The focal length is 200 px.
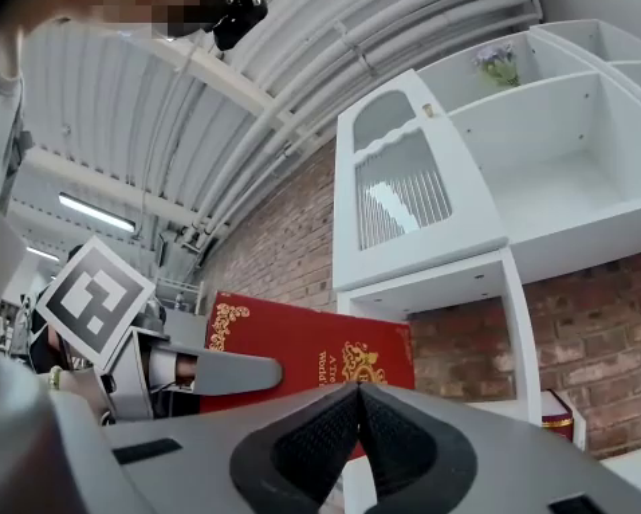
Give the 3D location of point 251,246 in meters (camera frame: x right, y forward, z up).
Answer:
(-0.592, 1.746, 0.097)

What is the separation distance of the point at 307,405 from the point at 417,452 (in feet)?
0.157

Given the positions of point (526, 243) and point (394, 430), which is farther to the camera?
point (526, 243)

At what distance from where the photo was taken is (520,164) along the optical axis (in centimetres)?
36.0

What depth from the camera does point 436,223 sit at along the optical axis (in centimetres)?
26.7

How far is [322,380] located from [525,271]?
391 millimetres

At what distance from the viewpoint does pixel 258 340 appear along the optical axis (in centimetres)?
16.9

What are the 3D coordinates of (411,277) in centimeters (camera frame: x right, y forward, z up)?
(13.6, 28.3, -2.9)

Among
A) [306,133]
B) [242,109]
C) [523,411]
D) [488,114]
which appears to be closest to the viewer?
[523,411]

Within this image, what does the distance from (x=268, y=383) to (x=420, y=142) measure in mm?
462

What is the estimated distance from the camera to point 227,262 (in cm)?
214.9

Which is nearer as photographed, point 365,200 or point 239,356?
point 239,356

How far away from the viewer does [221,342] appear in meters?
0.159

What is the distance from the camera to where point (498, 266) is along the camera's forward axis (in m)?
0.207

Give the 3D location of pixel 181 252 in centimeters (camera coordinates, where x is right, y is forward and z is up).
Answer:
(-219.9, 301.3, 10.6)

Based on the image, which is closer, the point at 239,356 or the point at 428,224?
the point at 239,356

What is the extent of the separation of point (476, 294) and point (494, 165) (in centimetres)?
36.0

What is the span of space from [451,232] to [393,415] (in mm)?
255

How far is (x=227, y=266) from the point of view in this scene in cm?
210.8

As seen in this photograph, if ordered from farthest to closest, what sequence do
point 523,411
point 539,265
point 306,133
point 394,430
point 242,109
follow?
point 242,109, point 306,133, point 539,265, point 523,411, point 394,430

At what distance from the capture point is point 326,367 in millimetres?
185

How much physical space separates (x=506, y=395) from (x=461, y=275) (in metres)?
0.368

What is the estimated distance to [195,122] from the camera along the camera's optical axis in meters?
1.587
